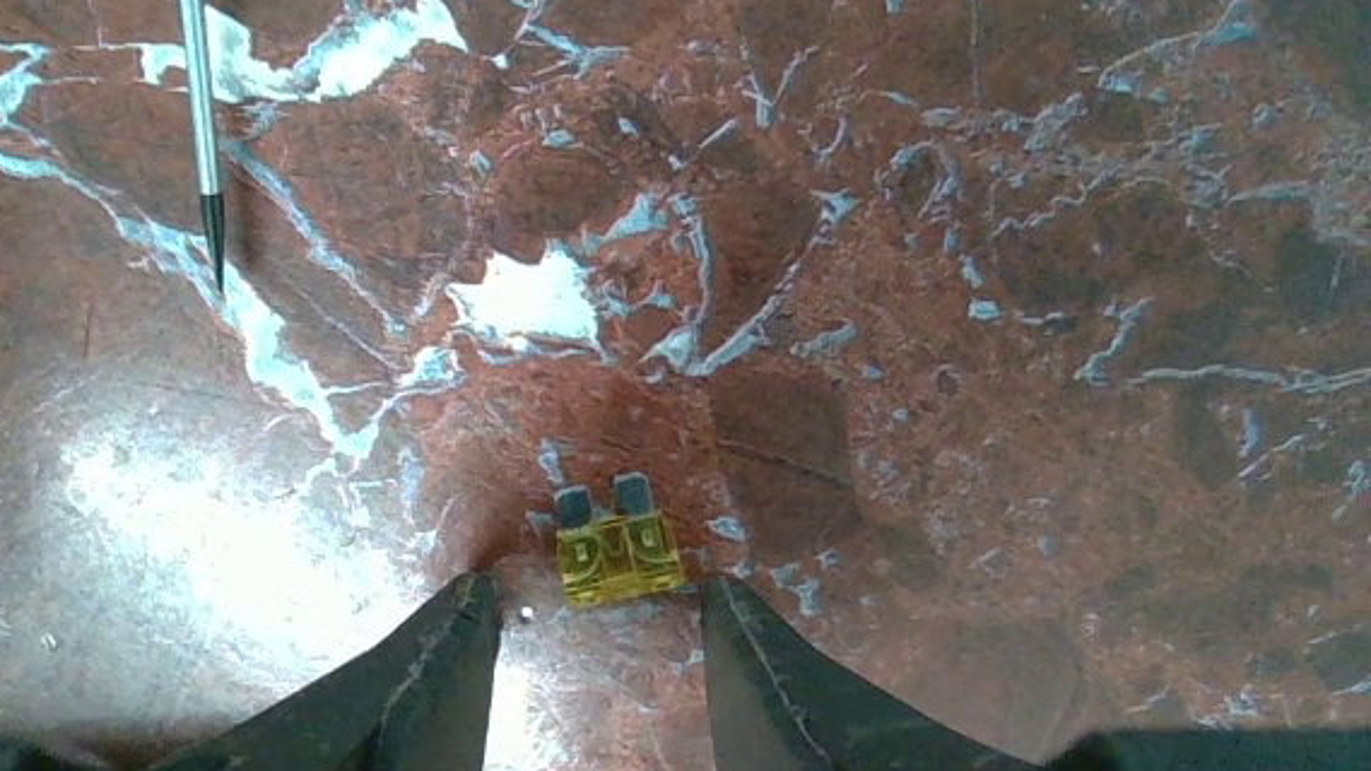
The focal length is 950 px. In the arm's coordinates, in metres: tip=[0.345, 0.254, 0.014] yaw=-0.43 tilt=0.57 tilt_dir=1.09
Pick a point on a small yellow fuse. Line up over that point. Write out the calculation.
Small yellow fuse: at (618, 555)
Where the gripper would land: (570, 592)
Offset right in the image: about 0.008 m
Offset up in the image: about 0.006 m
Image right, in the arm's axes = (cos(yaw), sin(yaw)) = (cos(-0.43), sin(-0.43)) = (0.909, -0.417)
Image up, in the arm's axes = (-sin(yaw), cos(yaw)) = (0.417, 0.909)
Move = offset right * image right + offset up * image up = 0.008 * (0.909, -0.417) + 0.006 * (0.417, 0.909) = (0.010, 0.002) m
New position = tip + move = (0.345, 0.254) + (0.010, 0.002) = (0.355, 0.256) m
Length of the move = sqrt(0.010^2 + 0.002^2) = 0.010 m
Lined up before moving (within 0.02 m)? 0.010 < 0.02, so yes
